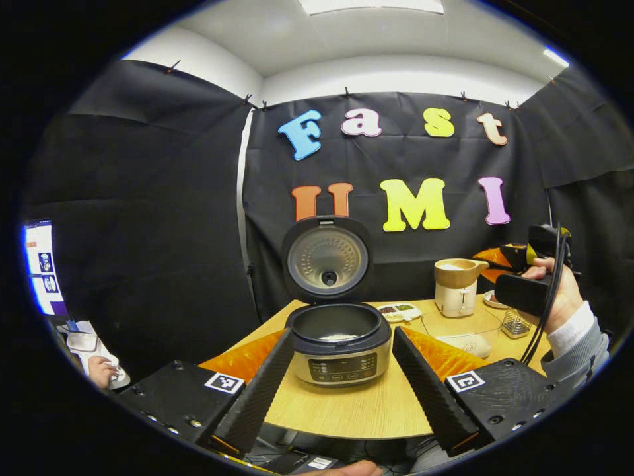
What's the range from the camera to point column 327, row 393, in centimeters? 31.9 centimeters from the camera.
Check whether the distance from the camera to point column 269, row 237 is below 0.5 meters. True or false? false
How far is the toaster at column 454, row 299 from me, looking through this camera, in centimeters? The camera is 56.1 centimeters from the toaster at column 454, row 299.
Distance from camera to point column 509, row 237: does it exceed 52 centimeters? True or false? true
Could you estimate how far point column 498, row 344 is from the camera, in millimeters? 332 millimeters from the camera.
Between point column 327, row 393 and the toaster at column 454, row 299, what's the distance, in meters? Approximately 0.519 meters.
